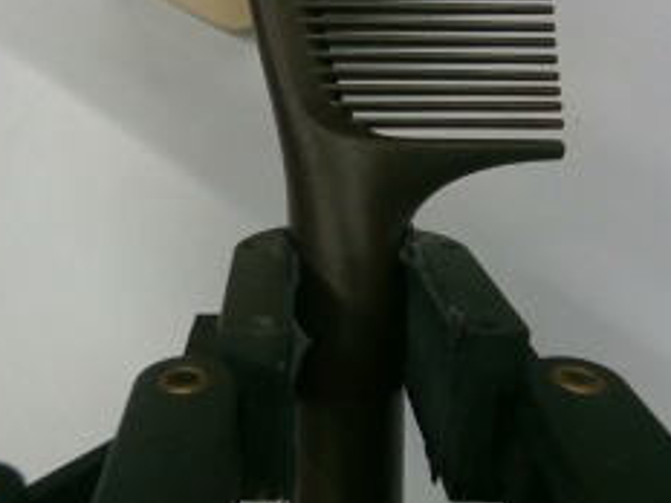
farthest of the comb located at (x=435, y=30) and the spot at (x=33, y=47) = The spot at (x=33, y=47)
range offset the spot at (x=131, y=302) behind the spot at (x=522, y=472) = 12.2 cm
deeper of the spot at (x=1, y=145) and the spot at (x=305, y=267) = The spot at (x=1, y=145)
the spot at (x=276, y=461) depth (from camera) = 7.2 cm
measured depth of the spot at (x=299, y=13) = 8.2 cm
